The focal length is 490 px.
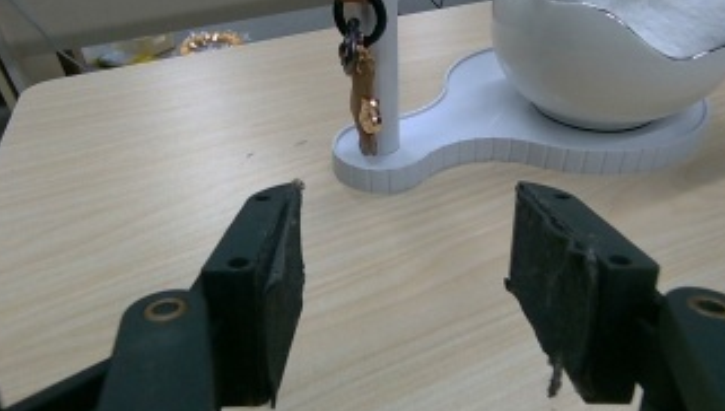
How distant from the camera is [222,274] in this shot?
0.071m

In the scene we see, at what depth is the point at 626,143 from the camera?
0.881 feet

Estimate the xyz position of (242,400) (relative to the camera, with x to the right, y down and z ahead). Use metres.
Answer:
(-0.018, 0.030, 0.077)

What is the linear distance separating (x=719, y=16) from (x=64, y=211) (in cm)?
34.9

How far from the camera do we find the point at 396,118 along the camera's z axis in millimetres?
268

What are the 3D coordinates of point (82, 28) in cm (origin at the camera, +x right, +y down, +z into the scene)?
(-79.9, -50.7, 138.4)

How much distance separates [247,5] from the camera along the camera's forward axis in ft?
5.100

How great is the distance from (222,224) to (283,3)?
1526mm

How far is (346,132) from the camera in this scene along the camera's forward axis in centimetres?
29.5

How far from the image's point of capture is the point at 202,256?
0.766 ft

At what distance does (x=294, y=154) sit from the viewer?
0.988ft

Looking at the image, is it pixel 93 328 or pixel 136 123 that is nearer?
pixel 93 328

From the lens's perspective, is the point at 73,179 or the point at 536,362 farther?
the point at 73,179

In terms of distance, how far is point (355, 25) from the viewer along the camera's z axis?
0.225 m

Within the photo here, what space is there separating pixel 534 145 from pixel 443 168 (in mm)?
52

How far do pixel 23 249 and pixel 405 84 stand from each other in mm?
264

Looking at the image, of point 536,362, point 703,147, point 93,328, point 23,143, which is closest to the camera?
point 536,362
